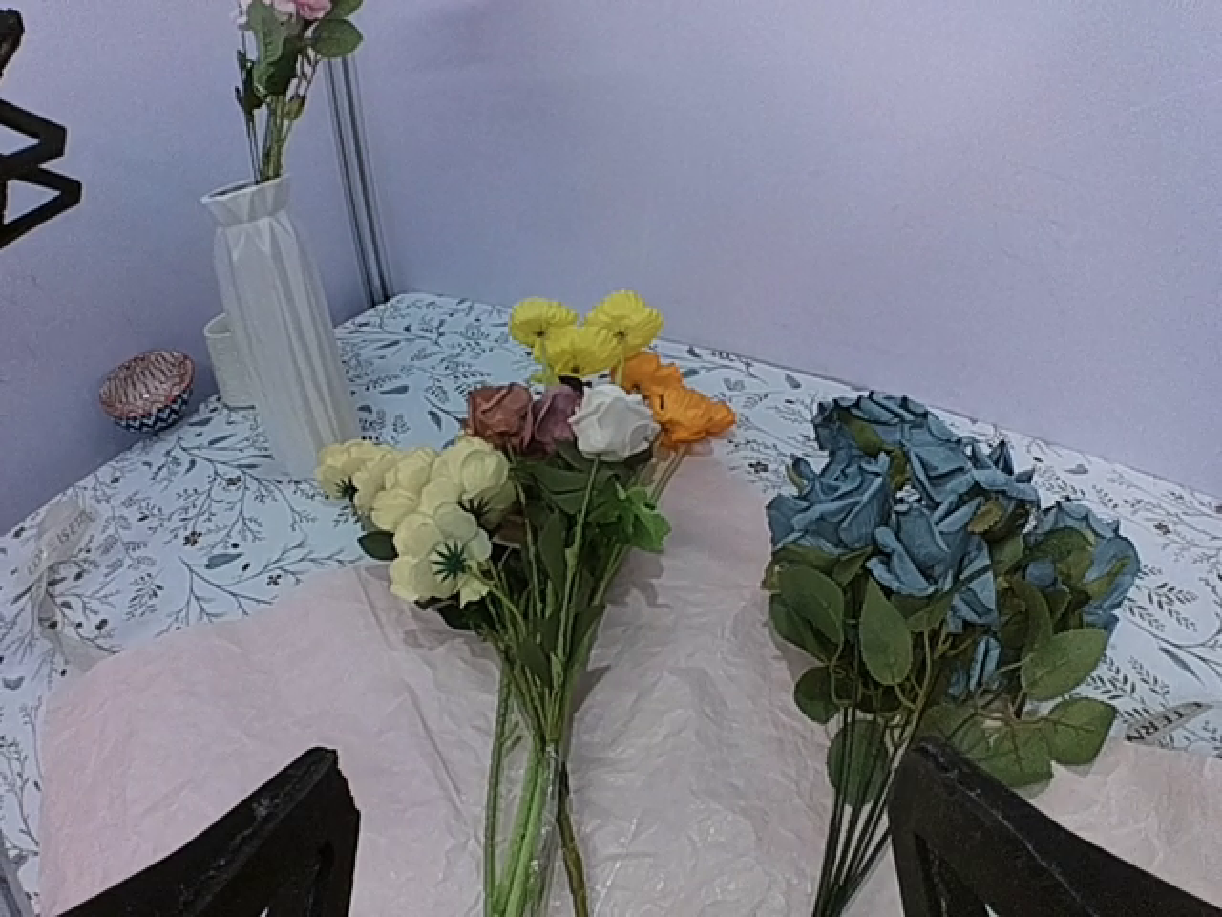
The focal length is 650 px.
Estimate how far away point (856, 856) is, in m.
0.230
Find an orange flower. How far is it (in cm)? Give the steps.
Position in the image: (690, 415)
Edges: (687, 389), (702, 438)
Span in pixels = sqrt((702 - 687)**2 + (438 - 389)**2) = 51 px
True span ~ 4.0 cm
Depth = focal length * true span / span in pixels = 650 * 4.0 / 51 = 51.0 cm
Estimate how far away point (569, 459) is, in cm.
36.0
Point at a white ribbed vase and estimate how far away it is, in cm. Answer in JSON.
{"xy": [273, 297], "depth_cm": 40.9}
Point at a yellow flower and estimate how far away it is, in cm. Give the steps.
Position in the image: (631, 314)
Edges: (603, 299), (648, 344)
Span in pixels = sqrt((648 - 603)**2 + (344 - 299)**2) = 64 px
True span ~ 5.3 cm
Depth = focal length * true span / span in pixels = 650 * 5.3 / 64 = 53.8 cm
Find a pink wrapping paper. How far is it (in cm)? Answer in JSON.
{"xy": [701, 797], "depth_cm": 26.8}
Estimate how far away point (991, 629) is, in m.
0.281
